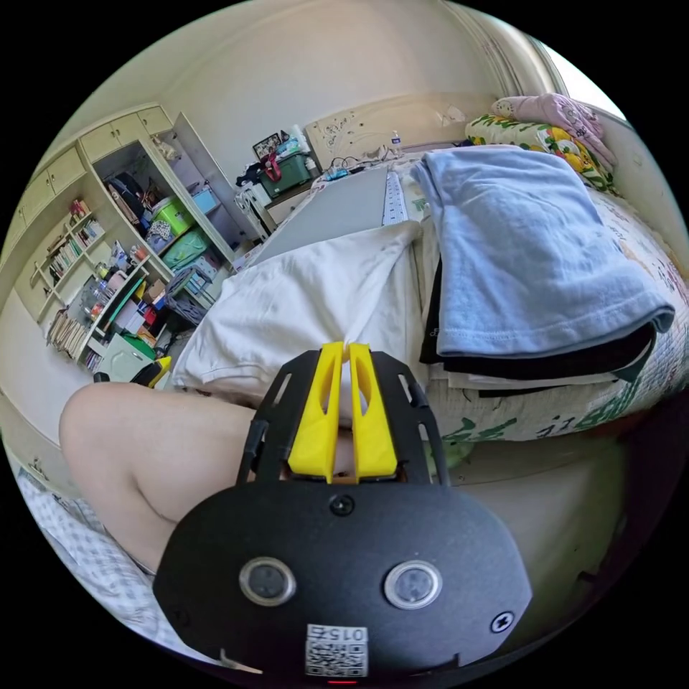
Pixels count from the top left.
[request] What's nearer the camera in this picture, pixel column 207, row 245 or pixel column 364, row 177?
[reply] pixel column 364, row 177
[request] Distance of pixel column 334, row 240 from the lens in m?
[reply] about 0.44 m
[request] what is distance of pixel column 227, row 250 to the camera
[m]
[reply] about 2.23 m
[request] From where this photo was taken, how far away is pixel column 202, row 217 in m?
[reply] about 1.81 m
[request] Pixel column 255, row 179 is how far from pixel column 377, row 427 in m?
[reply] about 2.76 m
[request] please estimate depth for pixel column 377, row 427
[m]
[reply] about 0.07 m
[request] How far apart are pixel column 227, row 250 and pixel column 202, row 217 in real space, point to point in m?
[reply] about 0.56 m
